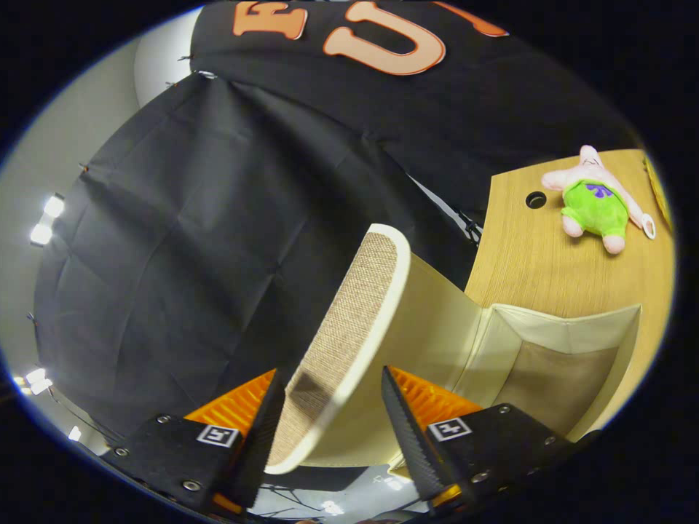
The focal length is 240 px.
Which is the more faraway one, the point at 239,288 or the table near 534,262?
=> the point at 239,288
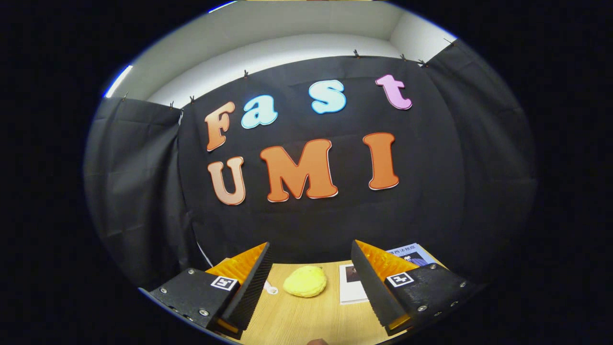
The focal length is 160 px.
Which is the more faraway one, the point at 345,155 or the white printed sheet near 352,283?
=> the point at 345,155
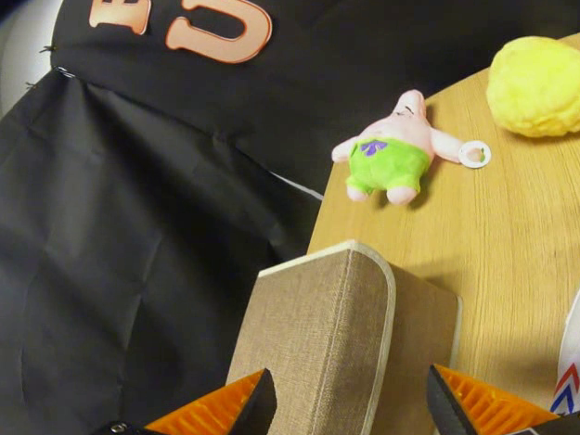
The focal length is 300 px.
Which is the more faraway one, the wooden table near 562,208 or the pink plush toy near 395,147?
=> the pink plush toy
